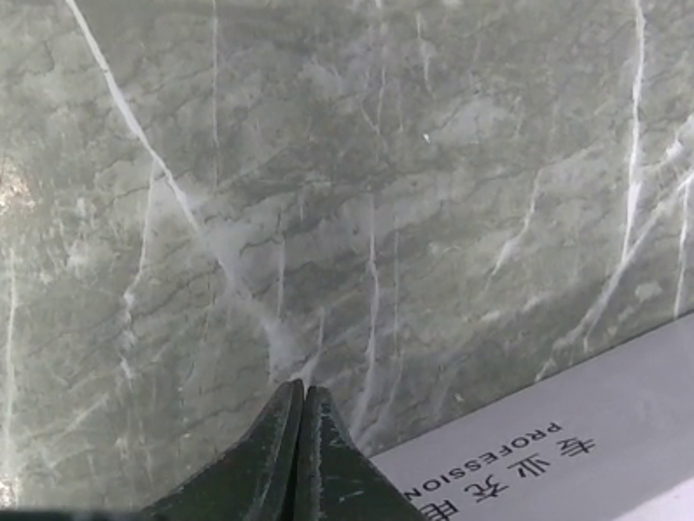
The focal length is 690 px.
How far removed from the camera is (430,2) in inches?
6.66

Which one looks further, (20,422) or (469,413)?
(469,413)

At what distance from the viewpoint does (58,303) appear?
0.150 metres

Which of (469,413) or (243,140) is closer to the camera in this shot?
(243,140)

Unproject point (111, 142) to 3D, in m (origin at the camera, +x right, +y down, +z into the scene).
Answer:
(-0.051, -0.025, 0.150)

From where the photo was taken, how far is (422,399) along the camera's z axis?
18.2 centimetres

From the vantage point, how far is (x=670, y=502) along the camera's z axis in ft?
0.455

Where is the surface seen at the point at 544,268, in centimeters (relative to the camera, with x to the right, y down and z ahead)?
(5.4, 0.2, 18.9)

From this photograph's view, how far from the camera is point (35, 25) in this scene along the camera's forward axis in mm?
143

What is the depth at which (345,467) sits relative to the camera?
3.72 inches

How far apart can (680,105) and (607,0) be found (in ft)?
0.123

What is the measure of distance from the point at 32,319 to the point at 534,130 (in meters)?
0.131

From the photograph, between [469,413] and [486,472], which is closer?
[486,472]

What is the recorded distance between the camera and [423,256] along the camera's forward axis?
177mm

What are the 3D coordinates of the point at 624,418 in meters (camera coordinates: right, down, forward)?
(0.068, 0.039, 0.166)

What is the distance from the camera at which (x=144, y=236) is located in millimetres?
154

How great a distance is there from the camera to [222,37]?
155mm

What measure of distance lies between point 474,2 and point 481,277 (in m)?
0.068

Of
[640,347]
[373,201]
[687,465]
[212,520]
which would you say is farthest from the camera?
[640,347]

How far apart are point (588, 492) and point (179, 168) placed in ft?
0.375

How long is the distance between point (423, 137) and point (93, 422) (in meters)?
0.105

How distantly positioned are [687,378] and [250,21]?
139 mm

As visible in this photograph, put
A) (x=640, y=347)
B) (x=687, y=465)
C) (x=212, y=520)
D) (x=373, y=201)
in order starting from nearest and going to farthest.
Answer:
(x=212, y=520) → (x=687, y=465) → (x=373, y=201) → (x=640, y=347)
